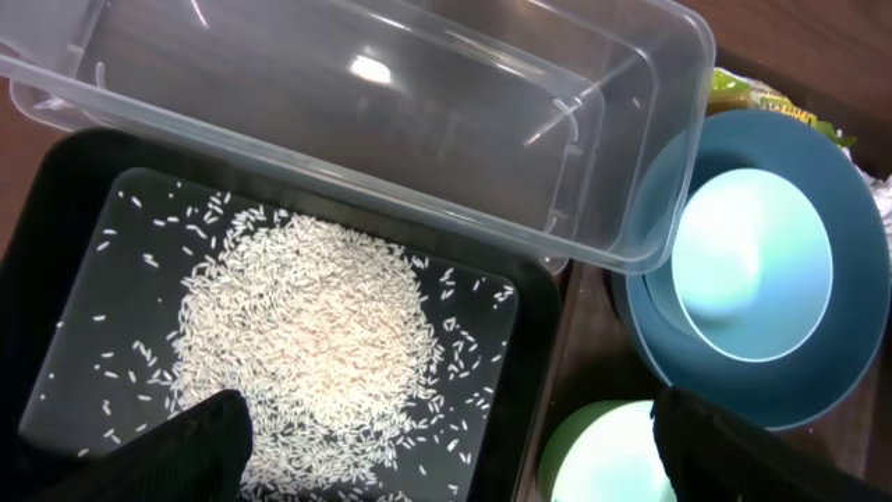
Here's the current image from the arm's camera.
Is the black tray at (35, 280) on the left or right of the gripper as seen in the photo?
left

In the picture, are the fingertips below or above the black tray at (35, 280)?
below

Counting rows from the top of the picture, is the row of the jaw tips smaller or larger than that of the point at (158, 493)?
smaller

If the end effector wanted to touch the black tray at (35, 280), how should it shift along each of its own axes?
8.3 in left, 1.6 in down, 5.0 in forward

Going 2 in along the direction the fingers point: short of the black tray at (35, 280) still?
yes

